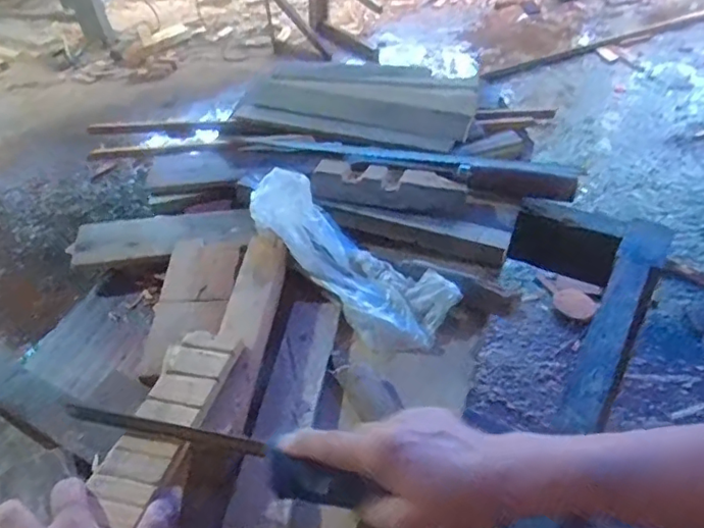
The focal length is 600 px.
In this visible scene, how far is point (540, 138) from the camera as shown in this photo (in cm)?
219.0

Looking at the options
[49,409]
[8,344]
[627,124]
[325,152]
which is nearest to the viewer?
[49,409]

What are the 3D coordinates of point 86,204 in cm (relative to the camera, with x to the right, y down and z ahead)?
(-89.0, -20.0, 202.3)

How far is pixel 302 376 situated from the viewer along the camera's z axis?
0.53 m

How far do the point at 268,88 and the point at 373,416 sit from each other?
0.59m

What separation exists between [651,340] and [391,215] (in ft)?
3.43

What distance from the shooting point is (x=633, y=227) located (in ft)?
5.69

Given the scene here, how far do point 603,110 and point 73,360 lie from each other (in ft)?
7.31

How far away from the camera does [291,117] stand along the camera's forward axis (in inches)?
34.36

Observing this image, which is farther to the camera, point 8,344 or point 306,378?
point 8,344

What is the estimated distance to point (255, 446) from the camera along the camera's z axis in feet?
1.37

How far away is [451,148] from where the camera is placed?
2.547 ft

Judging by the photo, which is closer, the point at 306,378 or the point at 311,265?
the point at 306,378

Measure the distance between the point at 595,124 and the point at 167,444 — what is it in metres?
2.19

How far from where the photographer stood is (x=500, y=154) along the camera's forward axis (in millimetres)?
758

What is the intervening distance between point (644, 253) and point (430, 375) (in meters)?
1.29

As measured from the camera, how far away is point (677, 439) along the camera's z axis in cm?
35.0

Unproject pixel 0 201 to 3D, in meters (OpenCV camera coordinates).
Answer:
(-1.266, -0.226, 2.175)

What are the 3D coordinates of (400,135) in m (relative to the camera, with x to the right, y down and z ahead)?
(0.065, -0.174, 0.812)

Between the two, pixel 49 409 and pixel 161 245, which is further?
pixel 161 245

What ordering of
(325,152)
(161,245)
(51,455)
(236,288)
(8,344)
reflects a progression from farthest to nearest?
1. (8,344)
2. (325,152)
3. (161,245)
4. (236,288)
5. (51,455)

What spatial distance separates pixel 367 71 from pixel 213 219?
1.272 feet

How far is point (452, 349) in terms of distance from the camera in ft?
1.83
